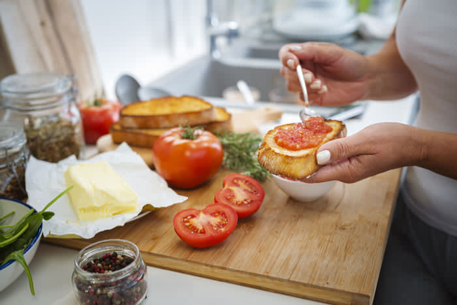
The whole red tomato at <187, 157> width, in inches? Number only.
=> 3.4
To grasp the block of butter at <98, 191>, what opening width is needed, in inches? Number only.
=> 2.5
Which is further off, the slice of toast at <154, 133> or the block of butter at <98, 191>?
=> slice of toast
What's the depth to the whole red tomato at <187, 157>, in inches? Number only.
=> 25.7
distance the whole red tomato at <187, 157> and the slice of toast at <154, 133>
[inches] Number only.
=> 4.6
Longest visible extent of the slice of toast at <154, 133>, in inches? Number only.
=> 6.7
